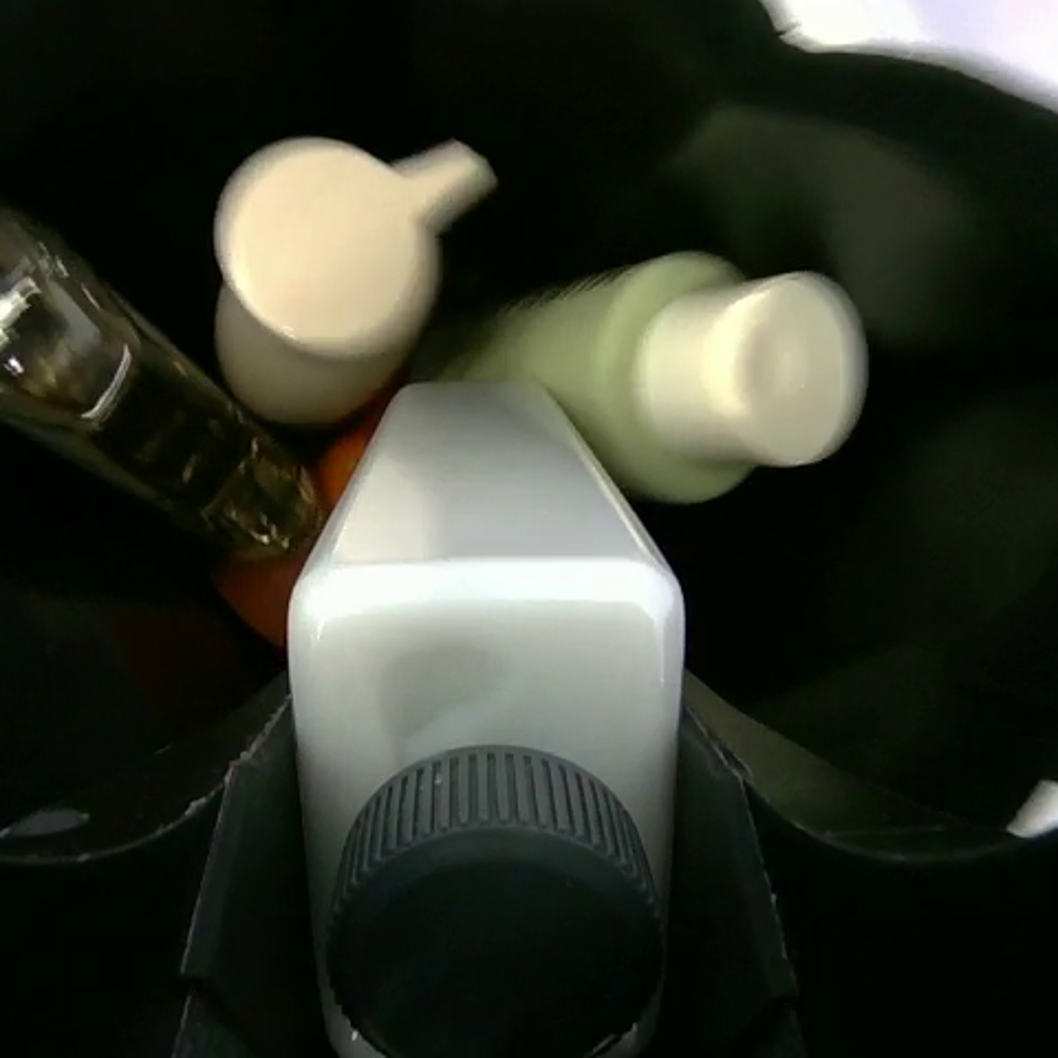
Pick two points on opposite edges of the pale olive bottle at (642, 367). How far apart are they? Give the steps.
Actual span: about 6.3 cm
Opposite edges: (614, 273), (684, 500)
Span in the image = sqrt((684 - 614)^2 + (500 - 273)^2) = 238 px
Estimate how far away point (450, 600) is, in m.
0.089
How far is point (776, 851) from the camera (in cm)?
6.6
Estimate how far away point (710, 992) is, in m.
0.086
